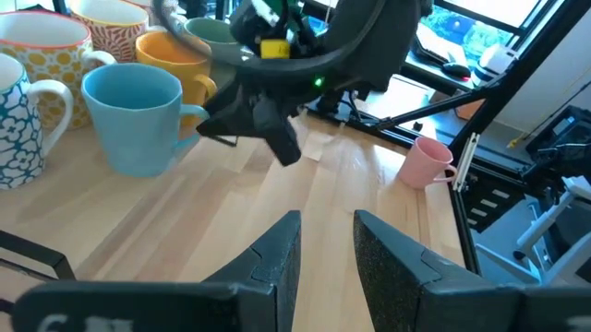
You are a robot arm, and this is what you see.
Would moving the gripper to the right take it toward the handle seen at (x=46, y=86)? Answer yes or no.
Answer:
no
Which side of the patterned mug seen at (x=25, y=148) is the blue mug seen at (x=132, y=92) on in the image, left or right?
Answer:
right
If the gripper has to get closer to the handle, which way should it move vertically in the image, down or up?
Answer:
up
